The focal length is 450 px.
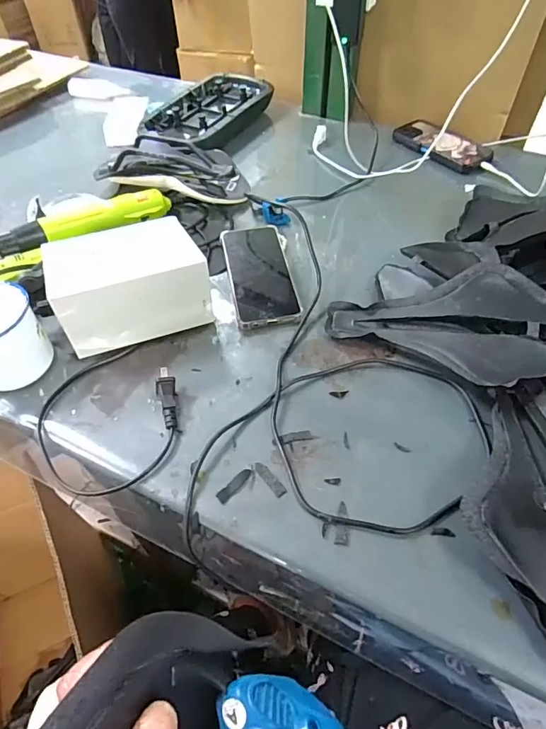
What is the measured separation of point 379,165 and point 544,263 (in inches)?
13.52

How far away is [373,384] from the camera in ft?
1.570

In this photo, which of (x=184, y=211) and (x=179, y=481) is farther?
(x=184, y=211)

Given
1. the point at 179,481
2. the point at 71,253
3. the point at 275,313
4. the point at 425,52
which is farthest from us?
the point at 425,52

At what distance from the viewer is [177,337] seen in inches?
20.66

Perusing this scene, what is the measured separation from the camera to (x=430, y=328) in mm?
506

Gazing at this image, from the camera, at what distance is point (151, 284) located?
464mm

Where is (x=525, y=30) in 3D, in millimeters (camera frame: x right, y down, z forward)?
(382, -507, 679)

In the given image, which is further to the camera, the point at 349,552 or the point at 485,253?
the point at 485,253

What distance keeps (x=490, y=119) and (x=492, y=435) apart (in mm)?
652

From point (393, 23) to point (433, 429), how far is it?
73.8 centimetres

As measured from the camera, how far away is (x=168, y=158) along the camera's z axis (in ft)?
2.095

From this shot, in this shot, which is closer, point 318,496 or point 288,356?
point 318,496

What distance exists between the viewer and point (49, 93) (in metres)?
0.920

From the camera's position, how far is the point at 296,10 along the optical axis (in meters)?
0.761

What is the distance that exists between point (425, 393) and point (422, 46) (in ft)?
2.189

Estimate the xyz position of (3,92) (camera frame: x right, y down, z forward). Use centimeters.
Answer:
(-50.5, -51.0, 84.0)

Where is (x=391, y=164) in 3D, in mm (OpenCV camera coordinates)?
(206, -347, 777)

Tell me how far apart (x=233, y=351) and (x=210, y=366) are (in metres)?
0.033

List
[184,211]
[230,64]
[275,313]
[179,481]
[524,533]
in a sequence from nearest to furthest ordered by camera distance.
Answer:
[524,533], [179,481], [275,313], [184,211], [230,64]

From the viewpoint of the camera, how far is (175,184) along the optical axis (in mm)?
674

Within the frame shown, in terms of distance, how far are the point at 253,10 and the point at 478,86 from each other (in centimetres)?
43.5

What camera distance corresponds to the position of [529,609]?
0.331 m
